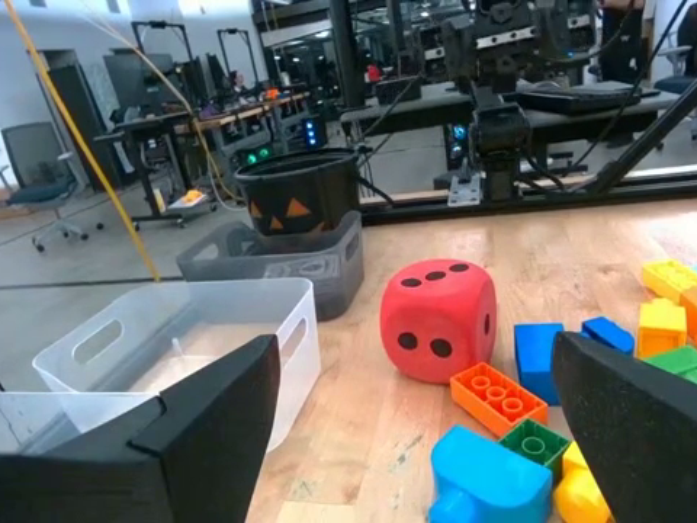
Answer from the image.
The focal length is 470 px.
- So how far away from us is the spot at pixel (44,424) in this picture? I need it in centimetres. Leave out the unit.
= 32.7
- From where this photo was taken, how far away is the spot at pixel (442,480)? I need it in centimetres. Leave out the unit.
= 25.9
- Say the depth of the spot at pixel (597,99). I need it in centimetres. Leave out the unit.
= 101.8
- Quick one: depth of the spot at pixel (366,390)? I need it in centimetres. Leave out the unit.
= 38.7
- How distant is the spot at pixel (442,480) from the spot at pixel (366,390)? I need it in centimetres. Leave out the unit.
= 13.4
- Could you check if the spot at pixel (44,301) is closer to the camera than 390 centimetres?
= Yes
